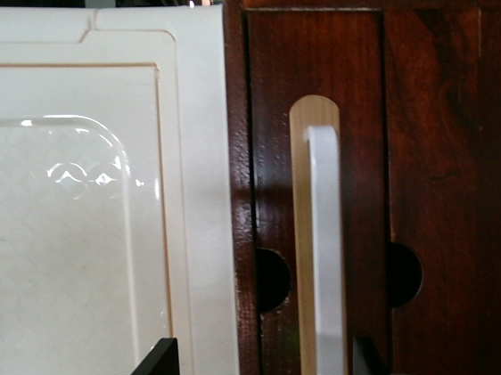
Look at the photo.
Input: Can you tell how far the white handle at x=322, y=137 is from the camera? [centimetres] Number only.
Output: 17.4
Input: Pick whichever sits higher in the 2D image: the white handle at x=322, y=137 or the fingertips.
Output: the white handle at x=322, y=137
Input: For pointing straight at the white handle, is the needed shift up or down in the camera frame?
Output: up
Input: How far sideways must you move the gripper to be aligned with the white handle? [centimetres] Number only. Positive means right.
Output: 3.0
